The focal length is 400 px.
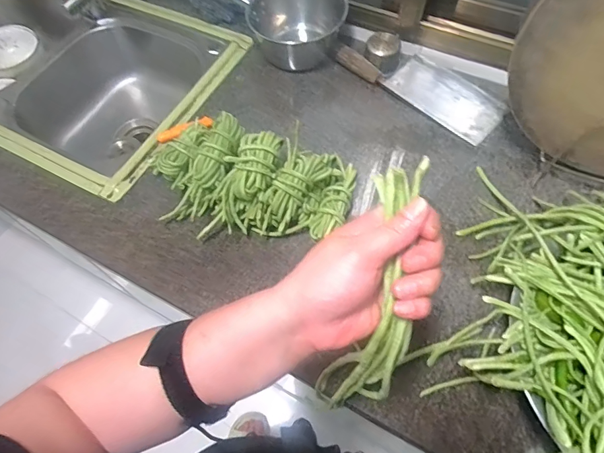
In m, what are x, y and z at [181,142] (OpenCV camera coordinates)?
(-0.190, -0.132, 0.624)

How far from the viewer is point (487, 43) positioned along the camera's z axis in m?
0.736

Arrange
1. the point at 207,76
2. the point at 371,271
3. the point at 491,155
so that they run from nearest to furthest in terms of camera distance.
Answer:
the point at 371,271
the point at 491,155
the point at 207,76

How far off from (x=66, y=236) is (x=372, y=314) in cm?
53.2

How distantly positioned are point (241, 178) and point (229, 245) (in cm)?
10.9

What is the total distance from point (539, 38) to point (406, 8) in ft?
0.948

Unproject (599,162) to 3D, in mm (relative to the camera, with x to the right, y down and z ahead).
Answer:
(422, -92, 592)

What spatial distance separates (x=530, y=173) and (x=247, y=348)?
1.829 ft

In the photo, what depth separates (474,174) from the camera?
0.640m

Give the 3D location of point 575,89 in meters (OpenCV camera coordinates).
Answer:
(0.340, -0.171, 0.518)

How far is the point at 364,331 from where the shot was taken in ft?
0.923

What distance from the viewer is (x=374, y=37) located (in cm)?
74.5

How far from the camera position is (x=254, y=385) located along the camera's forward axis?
0.954 ft

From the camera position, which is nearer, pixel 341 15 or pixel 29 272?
pixel 341 15

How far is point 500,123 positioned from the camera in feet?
2.269

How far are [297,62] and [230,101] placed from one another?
161 millimetres

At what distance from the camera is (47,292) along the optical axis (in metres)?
1.416

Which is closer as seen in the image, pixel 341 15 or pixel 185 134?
pixel 185 134

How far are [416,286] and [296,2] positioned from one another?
0.643 m

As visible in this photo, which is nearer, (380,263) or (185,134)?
(380,263)

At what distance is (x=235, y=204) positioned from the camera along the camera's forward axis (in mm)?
567

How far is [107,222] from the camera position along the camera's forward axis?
610 mm

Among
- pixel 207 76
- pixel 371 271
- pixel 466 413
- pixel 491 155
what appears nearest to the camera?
pixel 371 271
